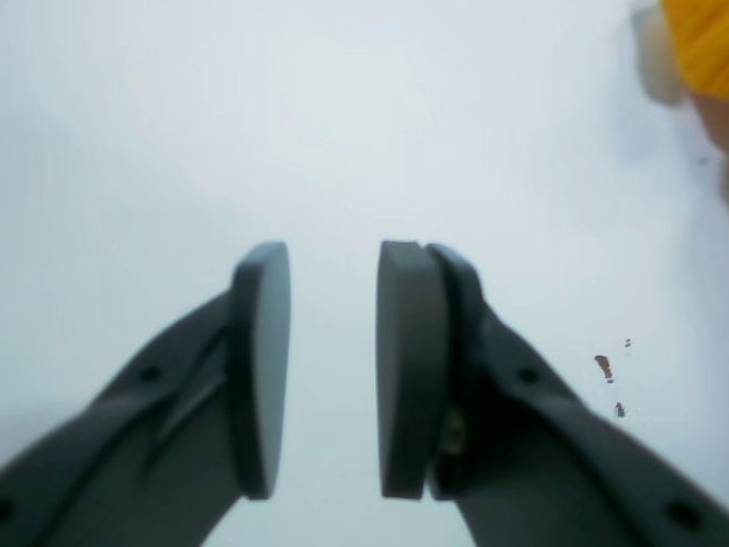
Question: From where this photo was taken, how far away is point (x=37, y=18)? (Unit: meters) Tell me briefly.
Answer: 0.266 m, roughly.

Question: From where this photo was taken, how far away is point (x=659, y=236)? (Unit: meters) Tell me briefly.
Answer: 0.203 m, roughly.

Question: From where this photo was taken, how far away is point (x=80, y=84)? (Unit: meters) Tell me briefly.
Answer: 0.261 m, roughly.

